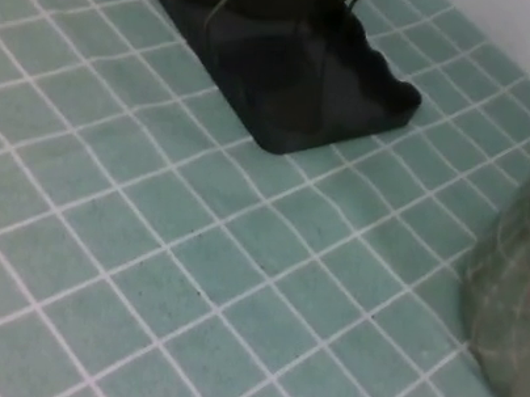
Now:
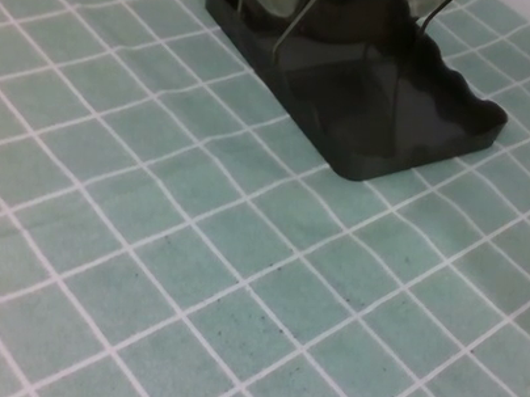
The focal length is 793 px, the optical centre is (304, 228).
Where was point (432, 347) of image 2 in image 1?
[336, 312]
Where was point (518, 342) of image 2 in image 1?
[415, 309]
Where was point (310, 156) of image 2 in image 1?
[235, 128]
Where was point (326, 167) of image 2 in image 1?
[249, 139]
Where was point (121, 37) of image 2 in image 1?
[56, 0]
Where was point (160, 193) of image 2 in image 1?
[89, 158]
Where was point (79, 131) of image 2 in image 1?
[11, 94]
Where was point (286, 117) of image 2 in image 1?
[214, 89]
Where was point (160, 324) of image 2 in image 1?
[84, 283]
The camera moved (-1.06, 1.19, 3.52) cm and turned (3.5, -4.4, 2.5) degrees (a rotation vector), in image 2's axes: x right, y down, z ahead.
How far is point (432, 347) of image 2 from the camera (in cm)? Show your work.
Match in image 1: (336, 312)
Lens distortion: small
Corrected for the turn = (336, 312) rotated by (-3.5, 4.4, -2.5) degrees = (403, 359)
Parallax in x = 403 - 432 = -29 px
Pixels from centre = 403 - 304 = 99 px
Depth = (focal length * move right - pixels from centre * move ahead) / parallax = (793 * (-1.06) - 99 * 3.52) / (-29) = (-840.58 - 348.48) / (-29) = -1189.06 / (-29) = 41.0 cm
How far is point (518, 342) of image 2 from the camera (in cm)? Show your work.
Match in image 1: (415, 309)
Lens distortion: small
Corrected for the turn = (415, 309) rotated by (-3.5, 4.4, -2.5) degrees = (484, 353)
Parallax in x = 484 - 518 = -34 px
Pixels from centre = 484 - 304 = 180 px
Depth = (focal length * move right - pixels from centre * move ahead) / parallax = (793 * (-1.06) - 180 * 3.52) / (-34) = (-840.58 - 633.6) / (-34) = -1474.18 / (-34) = 43.4 cm
